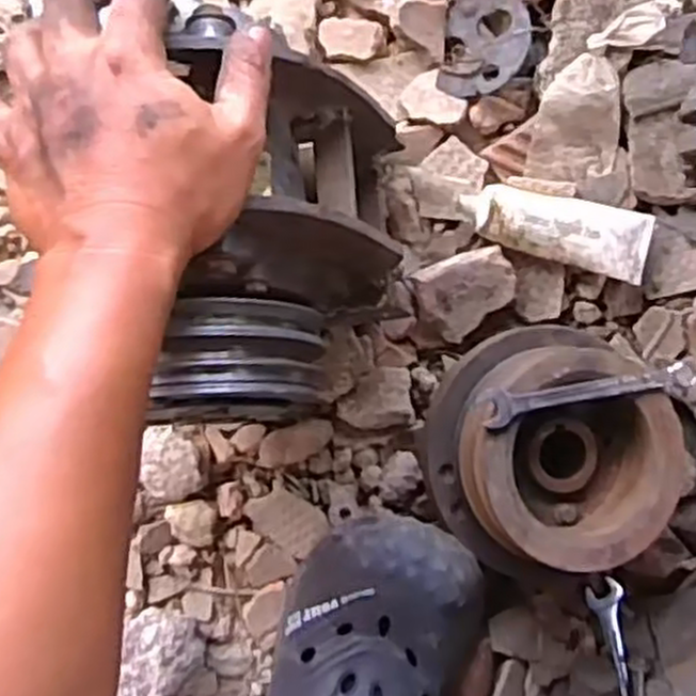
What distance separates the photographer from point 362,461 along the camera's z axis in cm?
57.2

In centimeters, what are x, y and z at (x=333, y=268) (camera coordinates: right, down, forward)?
(-0.7, -4.3, 45.9)

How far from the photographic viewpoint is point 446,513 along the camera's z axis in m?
0.520

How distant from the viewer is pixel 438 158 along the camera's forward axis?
1.809ft

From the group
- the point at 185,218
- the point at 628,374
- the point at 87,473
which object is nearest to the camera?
the point at 87,473

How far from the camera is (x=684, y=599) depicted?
56.0cm

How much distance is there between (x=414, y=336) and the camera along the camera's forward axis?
22.41 inches

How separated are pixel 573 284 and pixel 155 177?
0.325m

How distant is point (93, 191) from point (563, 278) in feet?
1.059

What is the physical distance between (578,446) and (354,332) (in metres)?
0.161

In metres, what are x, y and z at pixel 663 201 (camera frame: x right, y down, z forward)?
(0.210, -0.098, 0.545)

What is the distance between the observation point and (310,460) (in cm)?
57.5

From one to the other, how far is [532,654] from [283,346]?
0.287 metres

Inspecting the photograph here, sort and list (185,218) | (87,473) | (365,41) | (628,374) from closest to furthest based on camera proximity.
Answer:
(87,473) < (185,218) < (628,374) < (365,41)

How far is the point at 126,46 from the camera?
0.342m

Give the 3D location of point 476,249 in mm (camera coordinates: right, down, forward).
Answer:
(84, -64, 545)

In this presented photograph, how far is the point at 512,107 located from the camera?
21.83 inches

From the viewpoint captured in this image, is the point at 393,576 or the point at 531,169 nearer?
the point at 393,576

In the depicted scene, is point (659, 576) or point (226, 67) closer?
point (226, 67)

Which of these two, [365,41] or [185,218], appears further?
[365,41]

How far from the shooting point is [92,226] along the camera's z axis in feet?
1.089

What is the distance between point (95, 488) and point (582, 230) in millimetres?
358
